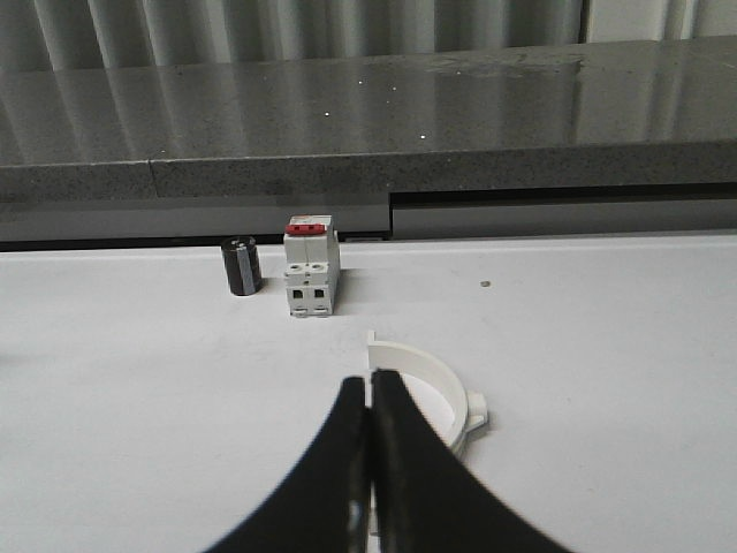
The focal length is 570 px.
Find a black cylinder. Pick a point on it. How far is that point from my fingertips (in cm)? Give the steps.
Where the fingertips would meet: at (379, 418), depth ≈ 11.7 cm
Black cylinder: at (238, 248), depth ≈ 48.7 cm
Ahead = object depth − fingertip depth = 48.7 − 11.7 = 37.0 cm
Right of the fingertips ≈ -11.1 cm
Down from the fingertips ≈ -4.5 cm
Distance = √(ahead² + right² + down²) = √(37.0² + (-11.1)² + (-4.5)²) = 38.9 cm
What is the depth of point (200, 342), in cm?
44.7
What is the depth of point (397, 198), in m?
0.58
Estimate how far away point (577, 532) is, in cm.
28.5
